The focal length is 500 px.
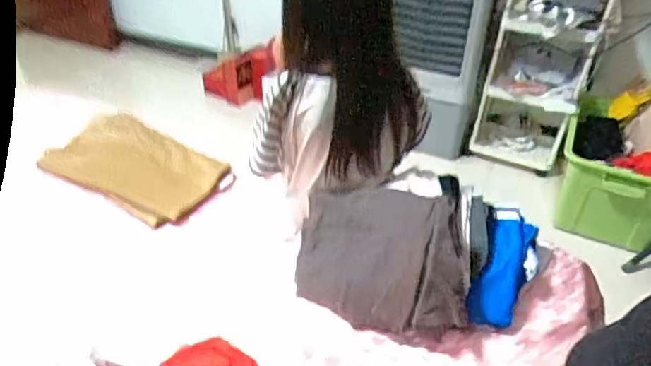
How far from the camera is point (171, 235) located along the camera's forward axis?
3.675 feet

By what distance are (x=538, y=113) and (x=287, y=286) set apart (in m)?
1.811

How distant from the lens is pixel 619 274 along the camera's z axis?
173.2 centimetres

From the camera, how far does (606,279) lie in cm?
176.3

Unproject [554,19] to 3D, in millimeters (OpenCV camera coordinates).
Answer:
(857, -611, 1861)

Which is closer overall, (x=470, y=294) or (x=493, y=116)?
(x=470, y=294)

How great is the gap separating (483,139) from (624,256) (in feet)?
3.212

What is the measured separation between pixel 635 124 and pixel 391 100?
1426 millimetres

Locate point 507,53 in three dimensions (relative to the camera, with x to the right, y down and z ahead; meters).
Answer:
(0.769, -0.548, 2.105)

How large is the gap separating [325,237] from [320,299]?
0.115 meters

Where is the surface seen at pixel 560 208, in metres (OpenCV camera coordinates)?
(0.844, 0.090, 1.790)

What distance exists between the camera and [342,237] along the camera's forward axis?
3.024ft

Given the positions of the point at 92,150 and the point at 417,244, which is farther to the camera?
the point at 92,150

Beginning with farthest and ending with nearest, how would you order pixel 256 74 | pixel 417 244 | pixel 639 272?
pixel 256 74 → pixel 639 272 → pixel 417 244

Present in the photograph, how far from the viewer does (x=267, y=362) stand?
0.834 m

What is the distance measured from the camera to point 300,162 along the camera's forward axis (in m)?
0.944

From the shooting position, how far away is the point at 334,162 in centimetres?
94.4

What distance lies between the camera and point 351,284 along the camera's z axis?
0.911 metres

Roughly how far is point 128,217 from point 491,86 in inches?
66.61

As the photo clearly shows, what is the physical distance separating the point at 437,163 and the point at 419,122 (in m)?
1.115

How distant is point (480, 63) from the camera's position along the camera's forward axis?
2.108 meters

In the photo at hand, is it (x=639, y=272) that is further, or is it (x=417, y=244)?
(x=639, y=272)

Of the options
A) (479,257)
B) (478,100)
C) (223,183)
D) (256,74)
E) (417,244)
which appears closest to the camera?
(417,244)
